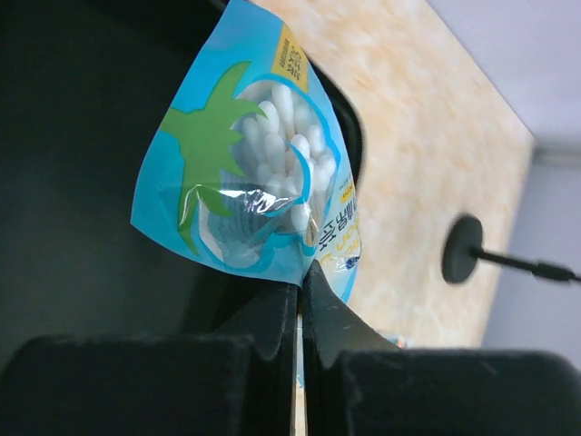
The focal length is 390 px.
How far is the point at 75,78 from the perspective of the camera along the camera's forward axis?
213mm

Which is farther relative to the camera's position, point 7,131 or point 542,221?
point 542,221

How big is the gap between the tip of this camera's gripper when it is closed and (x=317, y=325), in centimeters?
6.6

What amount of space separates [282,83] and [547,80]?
55.7 cm

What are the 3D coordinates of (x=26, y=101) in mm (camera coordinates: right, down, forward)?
(-134, -59, 200)

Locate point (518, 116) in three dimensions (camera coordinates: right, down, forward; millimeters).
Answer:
(397, -176, 669)

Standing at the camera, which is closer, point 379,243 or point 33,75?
point 33,75

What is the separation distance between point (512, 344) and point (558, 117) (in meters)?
0.44

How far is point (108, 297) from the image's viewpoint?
0.25 m

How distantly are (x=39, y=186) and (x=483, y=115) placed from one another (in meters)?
0.57

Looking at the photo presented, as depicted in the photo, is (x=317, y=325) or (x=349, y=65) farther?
(x=349, y=65)

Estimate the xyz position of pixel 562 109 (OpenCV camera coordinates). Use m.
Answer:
(0.426, -0.170, 0.599)

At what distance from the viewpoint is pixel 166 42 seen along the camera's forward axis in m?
0.23

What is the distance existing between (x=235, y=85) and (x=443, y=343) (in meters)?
0.62

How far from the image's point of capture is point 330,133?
12.9cm

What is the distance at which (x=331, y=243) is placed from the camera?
13.7 cm

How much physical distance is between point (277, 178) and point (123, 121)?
15.9cm

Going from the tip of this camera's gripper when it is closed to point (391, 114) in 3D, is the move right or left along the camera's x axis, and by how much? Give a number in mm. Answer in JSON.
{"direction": "right", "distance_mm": 105}

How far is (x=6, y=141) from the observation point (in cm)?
19.6

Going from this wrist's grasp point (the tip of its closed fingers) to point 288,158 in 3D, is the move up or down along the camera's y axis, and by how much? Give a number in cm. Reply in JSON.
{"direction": "up", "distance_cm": 3.7}

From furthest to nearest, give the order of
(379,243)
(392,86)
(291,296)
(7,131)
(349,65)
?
(379,243) > (392,86) > (349,65) > (7,131) > (291,296)

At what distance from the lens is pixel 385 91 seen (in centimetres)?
40.3

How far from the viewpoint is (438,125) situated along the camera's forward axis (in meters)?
0.49

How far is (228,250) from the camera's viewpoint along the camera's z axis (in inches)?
4.59

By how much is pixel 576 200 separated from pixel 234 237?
842 mm

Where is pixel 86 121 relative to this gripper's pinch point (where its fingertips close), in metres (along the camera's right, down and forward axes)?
(-0.117, -0.073, 0.071)

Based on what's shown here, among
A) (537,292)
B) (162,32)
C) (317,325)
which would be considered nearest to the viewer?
(317,325)
